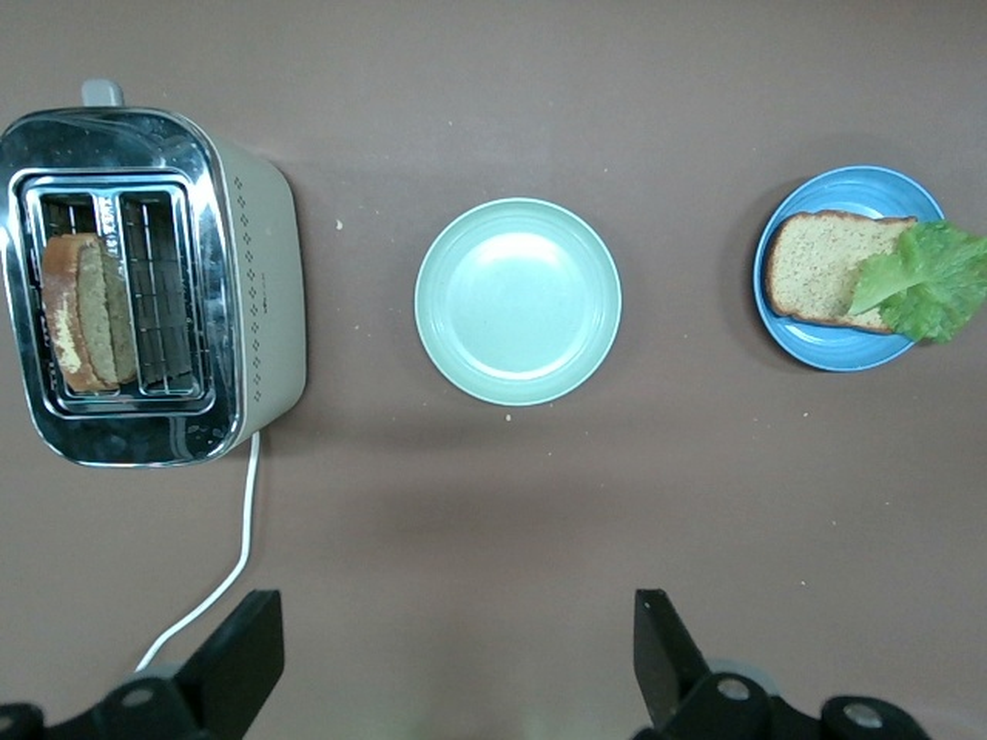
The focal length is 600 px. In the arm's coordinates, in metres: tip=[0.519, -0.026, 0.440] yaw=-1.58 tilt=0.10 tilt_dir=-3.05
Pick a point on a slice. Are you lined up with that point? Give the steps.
Slice: pixel (84, 289)
Going straight down, the gripper lands at: (483, 356)
Gap right in the picture ≈ -0.248 m
Gap up in the picture ≈ 0.082 m
Picture right, in the arm's axes = (cos(yaw), sin(yaw)) = (cos(-1.58), sin(-1.58)) = (-0.009, -1.000)
Picture up, in the arm's axes = (-sin(yaw), cos(yaw)) = (1.000, -0.009)
Move = gap right × picture right + gap up × picture up = -0.248 × (-0.009, -1.000) + 0.082 × (1.000, -0.009) = (0.084, 0.247) m
Target = tip + move = (0.519, -0.026) + (0.084, 0.247) = (0.603, 0.221) m
Length of the move = √(0.084² + 0.247²) = 0.261 m
Lined up (within 0.02 m)? 0.261 ≥ 0.02, so no
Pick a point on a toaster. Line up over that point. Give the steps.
Toaster: pixel (193, 215)
Going straight down, the gripper lands at: (483, 356)
Gap right in the picture ≈ -0.189 m
Gap up in the picture ≈ 0.128 m
Picture right, in the arm's axes = (cos(yaw), sin(yaw)) = (cos(-1.58), sin(-1.58)) = (-0.009, -1.000)
Picture up, in the arm's axes = (-sin(yaw), cos(yaw)) = (1.000, -0.009)
Move = gap right × picture right + gap up × picture up = -0.189 × (-0.009, -1.000) + 0.128 × (1.000, -0.009) = (0.130, 0.188) m
Target = tip + move = (0.519, -0.026) + (0.130, 0.188) = (0.649, 0.162) m
Length of the move = √(0.130² + 0.188²) = 0.229 m
Lined up before the move (within 0.02 m)? 0.229 ≥ 0.02, so no
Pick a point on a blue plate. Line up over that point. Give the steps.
Blue plate: pixel (518, 284)
Going straight down, the gripper lands at: (483, 356)
Gap right in the picture ≈ 0.036 m
Gap up in the picture ≈ 0.069 m
Picture right, in the arm's axes = (cos(yaw), sin(yaw)) = (cos(-1.58), sin(-1.58)) = (-0.009, -1.000)
Picture up, in the arm's axes = (-sin(yaw), cos(yaw)) = (1.000, -0.009)
Move = gap right × picture right + gap up × picture up = 0.036 × (-0.009, -1.000) + 0.069 × (1.000, -0.009) = (0.069, -0.037) m
Target = tip + move = (0.519, -0.026) + (0.069, -0.037) = (0.588, -0.063) m
Length of the move = √(0.069² + (-0.037)²) = 0.078 m
Lined up before the move (within 0.02 m)? 0.078 ≥ 0.02, so no
